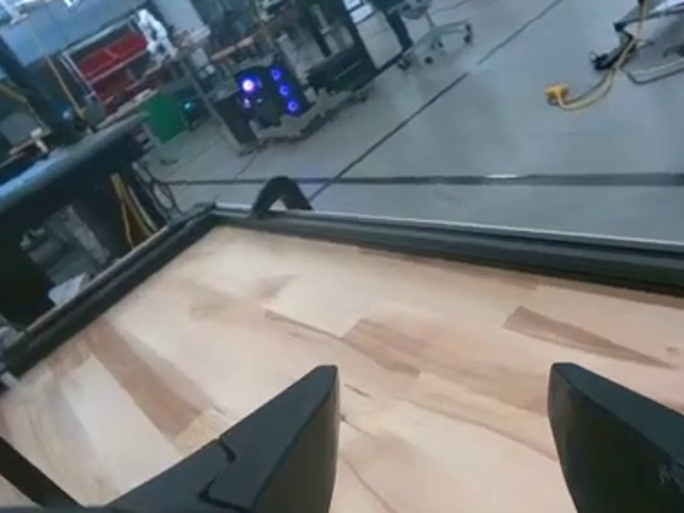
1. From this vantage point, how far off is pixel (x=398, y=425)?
30.5 centimeters.
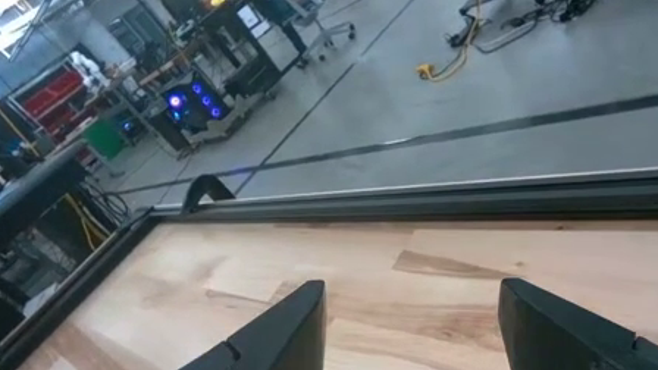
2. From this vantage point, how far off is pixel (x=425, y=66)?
295.1 centimeters.
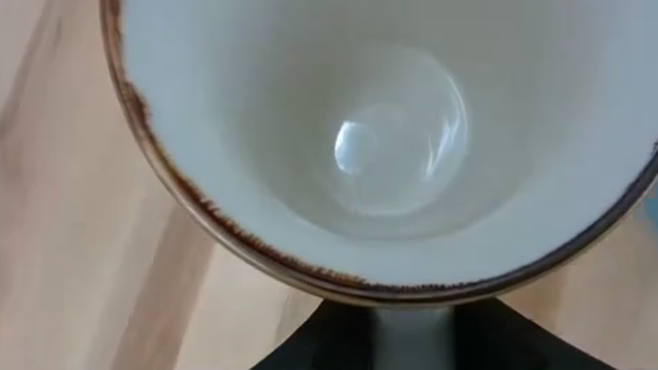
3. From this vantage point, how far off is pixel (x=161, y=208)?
24.0 centimeters.
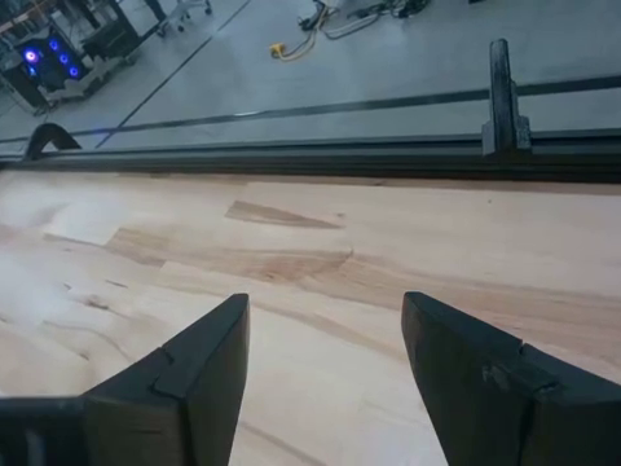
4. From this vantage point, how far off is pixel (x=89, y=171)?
48.8 centimeters.
